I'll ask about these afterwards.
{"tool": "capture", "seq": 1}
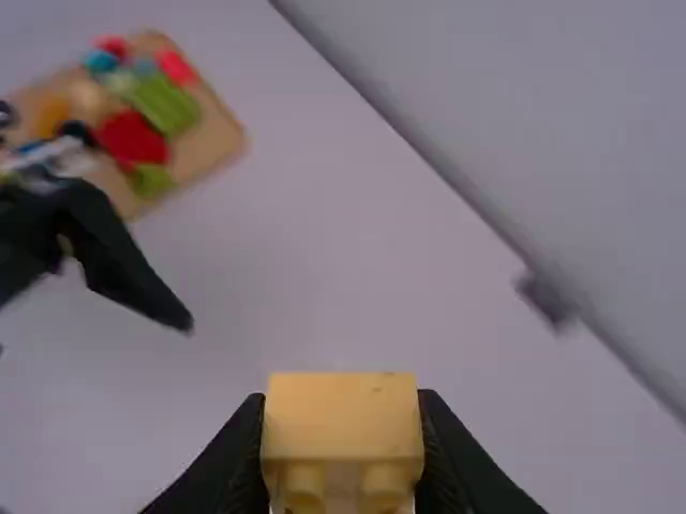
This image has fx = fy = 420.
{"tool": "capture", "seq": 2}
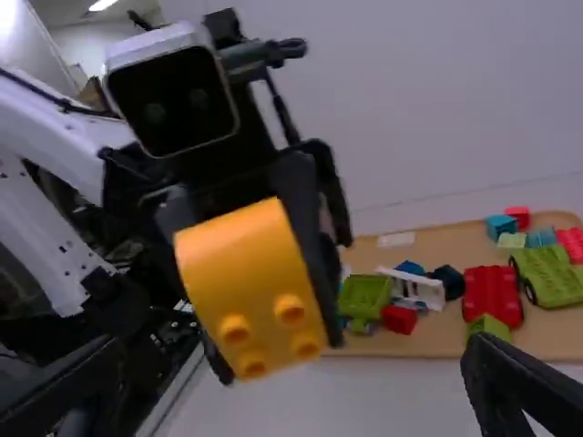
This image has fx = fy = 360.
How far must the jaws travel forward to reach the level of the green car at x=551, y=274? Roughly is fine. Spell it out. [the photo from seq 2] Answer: eleven inches
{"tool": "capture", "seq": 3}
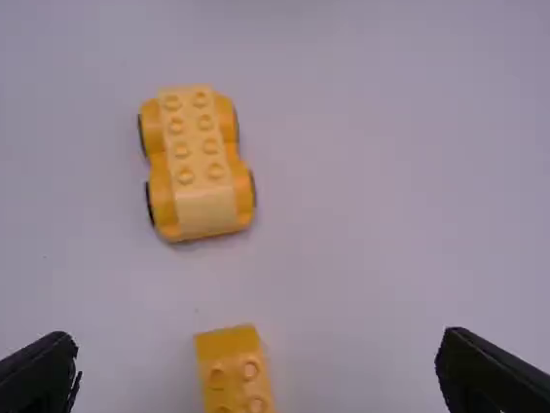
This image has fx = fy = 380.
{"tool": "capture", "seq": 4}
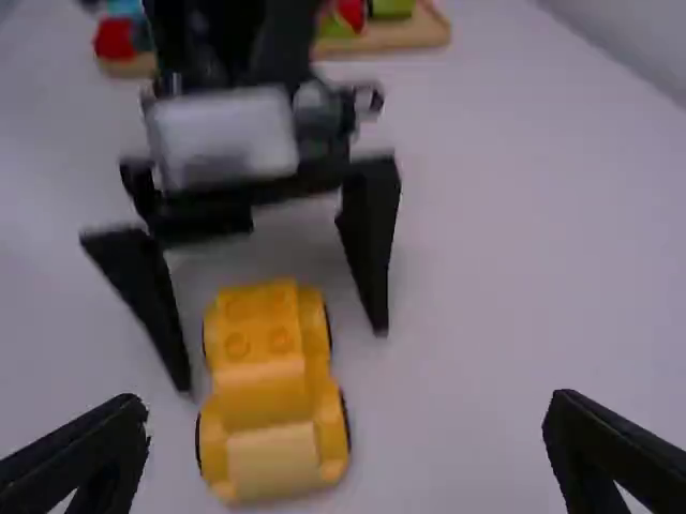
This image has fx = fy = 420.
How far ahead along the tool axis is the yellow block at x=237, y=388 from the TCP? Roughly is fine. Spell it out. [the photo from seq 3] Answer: two inches
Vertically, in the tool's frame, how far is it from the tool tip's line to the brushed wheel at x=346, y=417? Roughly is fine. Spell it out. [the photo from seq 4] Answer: three inches down
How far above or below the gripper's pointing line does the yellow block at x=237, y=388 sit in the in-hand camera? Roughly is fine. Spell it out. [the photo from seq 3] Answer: three inches down
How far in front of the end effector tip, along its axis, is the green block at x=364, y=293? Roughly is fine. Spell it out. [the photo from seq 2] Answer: thirteen inches
